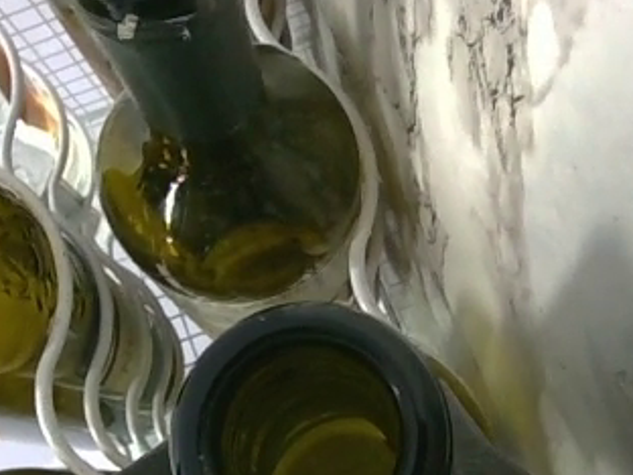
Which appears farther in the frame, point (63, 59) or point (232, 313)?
point (63, 59)

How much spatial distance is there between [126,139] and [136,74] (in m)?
0.065

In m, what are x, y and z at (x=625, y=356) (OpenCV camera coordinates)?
(0.041, 0.016, 0.101)

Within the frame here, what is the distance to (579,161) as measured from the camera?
3.70 inches

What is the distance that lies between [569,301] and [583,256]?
0.015 meters

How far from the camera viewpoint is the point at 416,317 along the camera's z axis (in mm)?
314

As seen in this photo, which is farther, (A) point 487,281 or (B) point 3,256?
(B) point 3,256

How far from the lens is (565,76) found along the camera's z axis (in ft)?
0.293

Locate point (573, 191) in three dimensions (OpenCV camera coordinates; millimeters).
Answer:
(32, -6, 99)

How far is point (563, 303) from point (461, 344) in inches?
4.35

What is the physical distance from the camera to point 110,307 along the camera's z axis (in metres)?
0.272

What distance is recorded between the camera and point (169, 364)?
0.351 m

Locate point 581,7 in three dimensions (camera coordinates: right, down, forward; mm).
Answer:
(27, -23, 79)

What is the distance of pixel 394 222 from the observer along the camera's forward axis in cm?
27.9

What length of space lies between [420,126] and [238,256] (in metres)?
0.066

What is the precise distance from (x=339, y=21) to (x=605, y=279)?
6.01 inches

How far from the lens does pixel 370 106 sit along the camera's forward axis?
23.5 centimetres

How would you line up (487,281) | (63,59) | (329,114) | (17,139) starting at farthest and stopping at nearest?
(63,59) → (17,139) → (329,114) → (487,281)

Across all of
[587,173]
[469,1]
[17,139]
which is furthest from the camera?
[17,139]

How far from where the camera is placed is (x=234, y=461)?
0.107 meters

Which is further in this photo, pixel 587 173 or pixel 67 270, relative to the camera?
pixel 67 270

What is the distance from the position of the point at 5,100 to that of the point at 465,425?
0.771ft

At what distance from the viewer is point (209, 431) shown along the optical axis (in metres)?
0.099
